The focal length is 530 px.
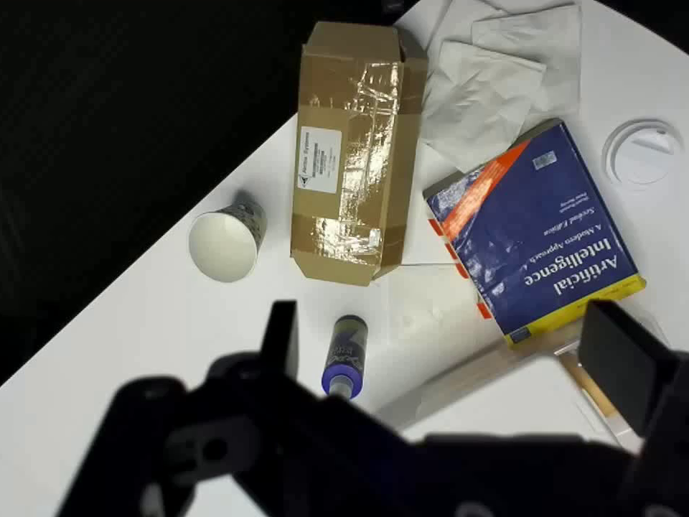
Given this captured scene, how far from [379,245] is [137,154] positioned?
3.586 feet

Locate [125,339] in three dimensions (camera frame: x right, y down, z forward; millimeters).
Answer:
(-345, 128, 824)

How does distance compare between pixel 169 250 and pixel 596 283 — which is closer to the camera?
pixel 596 283

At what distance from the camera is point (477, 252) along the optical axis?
66.8 centimetres

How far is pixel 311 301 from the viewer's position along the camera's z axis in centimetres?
77.3

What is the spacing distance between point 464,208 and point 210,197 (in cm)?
34.7

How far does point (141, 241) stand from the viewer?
159.7cm

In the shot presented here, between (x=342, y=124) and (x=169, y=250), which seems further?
(x=169, y=250)

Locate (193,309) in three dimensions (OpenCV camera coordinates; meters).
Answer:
(-0.229, 0.078, 0.795)

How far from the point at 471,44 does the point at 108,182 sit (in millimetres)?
1251

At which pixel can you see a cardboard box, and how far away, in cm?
(346,154), 63.5 cm

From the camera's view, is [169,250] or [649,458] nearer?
[649,458]

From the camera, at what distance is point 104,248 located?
161.6 cm

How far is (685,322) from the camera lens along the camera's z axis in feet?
2.370

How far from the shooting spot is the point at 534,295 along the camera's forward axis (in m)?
0.676

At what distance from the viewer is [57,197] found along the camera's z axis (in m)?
1.577

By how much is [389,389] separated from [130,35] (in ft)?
3.872

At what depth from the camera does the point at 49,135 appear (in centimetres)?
151.5
